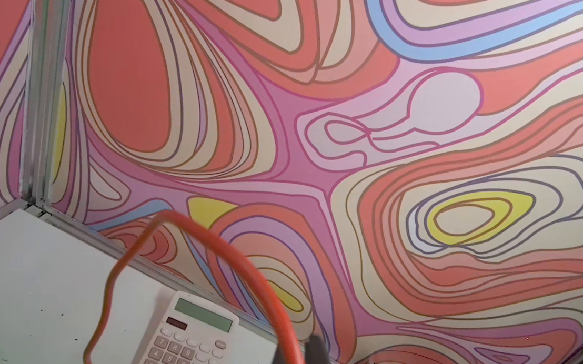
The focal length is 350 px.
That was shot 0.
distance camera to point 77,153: 67 cm.
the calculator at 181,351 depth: 56 cm.
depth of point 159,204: 67 cm.
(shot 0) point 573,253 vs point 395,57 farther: Point 573,253.
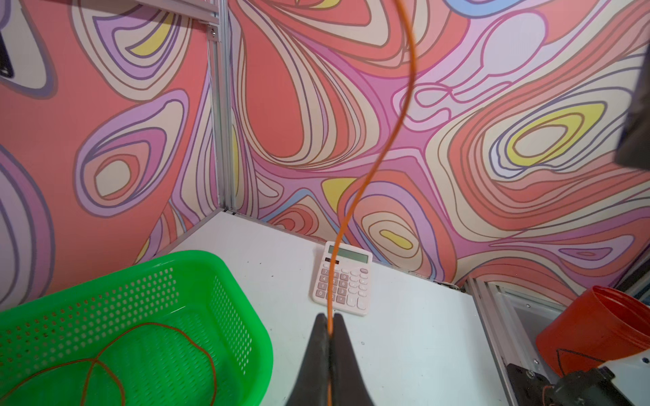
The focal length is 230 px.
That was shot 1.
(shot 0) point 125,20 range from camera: 53 cm.
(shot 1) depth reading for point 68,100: 33 cm.
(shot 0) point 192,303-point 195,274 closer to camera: Point 192,303.
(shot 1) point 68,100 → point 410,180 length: 62 cm.
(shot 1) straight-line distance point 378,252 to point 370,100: 39 cm.
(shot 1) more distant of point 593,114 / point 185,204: Point 185,204.
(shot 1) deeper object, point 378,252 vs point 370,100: Point 378,252.
